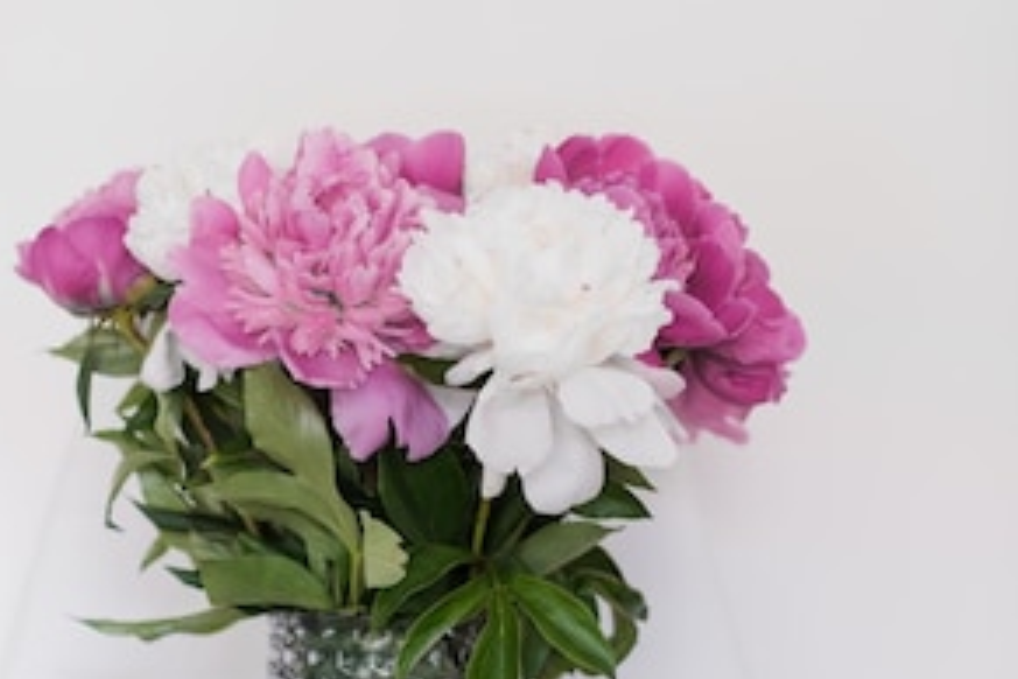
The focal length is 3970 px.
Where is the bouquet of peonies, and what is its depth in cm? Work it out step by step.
Location: (411, 383)
Opposite edges: (61, 348), (774, 397)
Size in the image = sqrt((774 - 61)^2 + (397 - 348)^2) = 715 px
Physical size: about 31.2 cm
Depth = focal length * physical size / size in the image = 3970 * 31.2 / 715 = 173.2 cm
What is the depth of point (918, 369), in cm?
212.8
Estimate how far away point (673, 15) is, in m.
2.145
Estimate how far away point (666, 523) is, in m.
2.087
